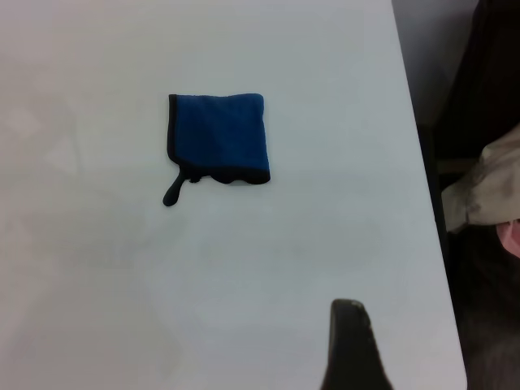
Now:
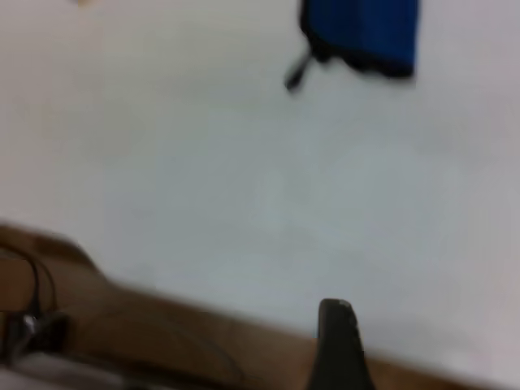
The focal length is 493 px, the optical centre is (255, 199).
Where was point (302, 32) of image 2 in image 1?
[173, 162]
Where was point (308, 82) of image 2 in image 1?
[183, 198]
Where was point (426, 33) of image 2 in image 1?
[272, 147]
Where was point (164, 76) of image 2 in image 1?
[51, 217]
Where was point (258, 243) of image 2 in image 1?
[161, 349]
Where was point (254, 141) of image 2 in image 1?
[143, 256]
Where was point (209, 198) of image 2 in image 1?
[106, 317]
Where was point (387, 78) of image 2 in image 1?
[249, 184]
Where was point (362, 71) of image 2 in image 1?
[228, 183]
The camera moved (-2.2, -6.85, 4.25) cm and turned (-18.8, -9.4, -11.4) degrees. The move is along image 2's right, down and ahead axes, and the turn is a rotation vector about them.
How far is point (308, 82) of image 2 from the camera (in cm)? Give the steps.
Same point in image 1: (183, 198)
Lens distortion: small
Without the rotation = (183, 198) rotated by (18.8, 9.4, 11.4) degrees = (281, 25)
Parallax in y = 25 − 82 = -57 px
Pixels from centre = 25 − 199 = -174 px
Depth = (focal length × move down − pixels from centre × move ahead) ÷ parallax = (493 × (-6.85) − (-174) × 4.25) ÷ (-57) = (-3377.05 − (-739.5)) ÷ (-57) = -2637.55 ÷ (-57) = 46.3 cm
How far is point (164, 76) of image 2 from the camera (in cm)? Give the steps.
Same point in image 1: (51, 217)
Lens distortion: small
Without the rotation = (51, 217) rotated by (18.8, 9.4, 11.4) degrees = (149, 21)
Parallax in y = 21 − 76 = -55 px
Pixels from centre = 21 − 199 = -178 px
Depth = (focal length × move down − pixels from centre × move ahead) ÷ parallax = (493 × (-6.85) − (-178) × 4.25) ÷ (-55) = (-3377.05 − (-756.5)) ÷ (-55) = -2620.55 ÷ (-55) = 47.6 cm
